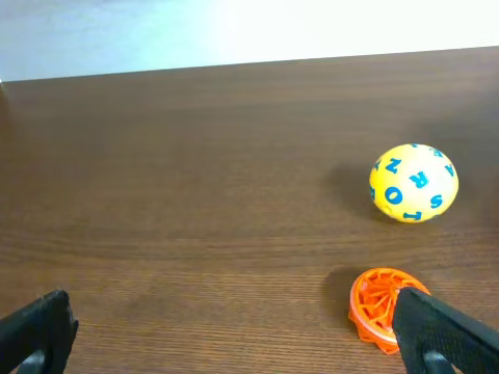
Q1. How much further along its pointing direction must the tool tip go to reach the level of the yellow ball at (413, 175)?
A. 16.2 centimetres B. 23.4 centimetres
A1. A. 16.2 centimetres

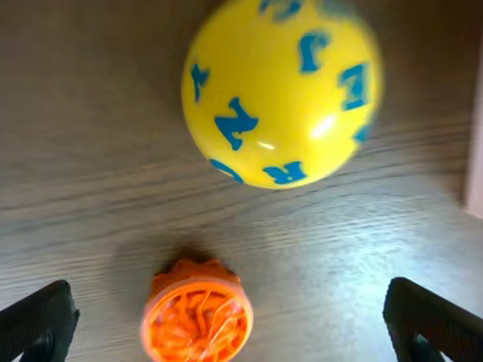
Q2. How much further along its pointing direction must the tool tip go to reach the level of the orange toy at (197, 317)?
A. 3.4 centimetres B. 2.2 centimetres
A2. A. 3.4 centimetres

